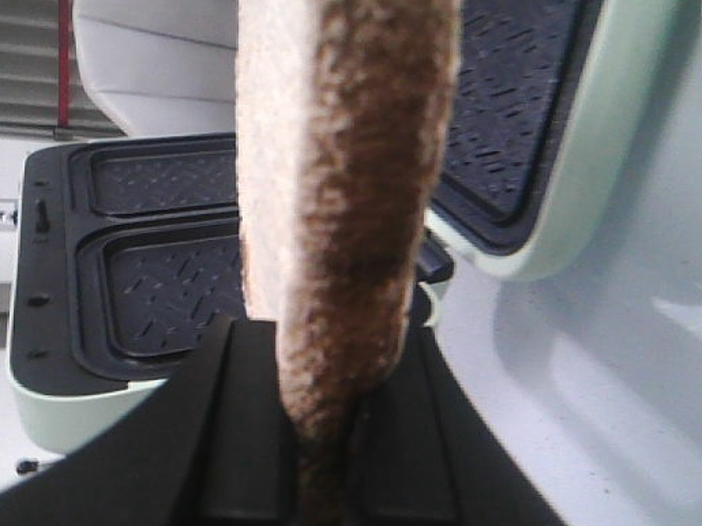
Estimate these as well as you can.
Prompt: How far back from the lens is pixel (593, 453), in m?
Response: Roughly 0.32 m.

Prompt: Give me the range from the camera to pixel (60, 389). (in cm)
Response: Roughly 23 cm.

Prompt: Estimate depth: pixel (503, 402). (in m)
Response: Roughly 0.37 m.

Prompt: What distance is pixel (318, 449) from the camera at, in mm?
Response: Roughly 95 mm.

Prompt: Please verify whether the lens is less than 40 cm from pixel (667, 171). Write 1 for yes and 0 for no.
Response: 1

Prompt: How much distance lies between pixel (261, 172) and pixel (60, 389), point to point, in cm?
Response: Roughly 13 cm.

